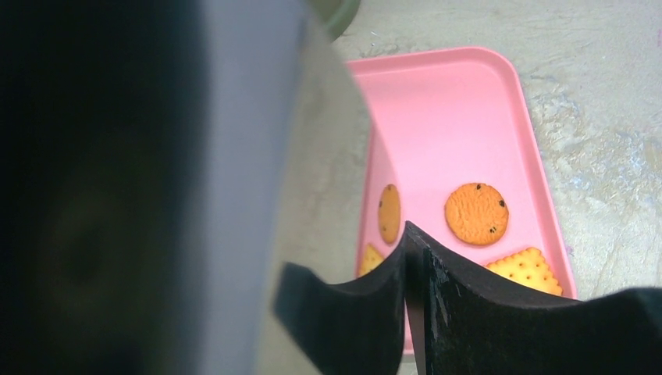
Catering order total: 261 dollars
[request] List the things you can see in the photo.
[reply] Pink tray, round orange biscuits, yellow crackers, black gripper parts, part of a green object, grey surface
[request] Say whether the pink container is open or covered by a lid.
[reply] The pink container is open, with no lid on it.
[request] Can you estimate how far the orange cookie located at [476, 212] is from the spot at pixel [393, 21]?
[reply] about 18.9 cm
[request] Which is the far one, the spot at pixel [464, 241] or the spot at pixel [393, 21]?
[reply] the spot at pixel [393, 21]
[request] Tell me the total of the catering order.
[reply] The catering order total is 261 dollars.
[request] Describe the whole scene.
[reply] A pink tray holding round orange biscuits and yellow crackers sits on a worn grey surface. Dark gripper parts block the left side and lower edge of the view, and part of a green object shows at the top.
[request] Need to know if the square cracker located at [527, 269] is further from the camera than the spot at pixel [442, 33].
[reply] no
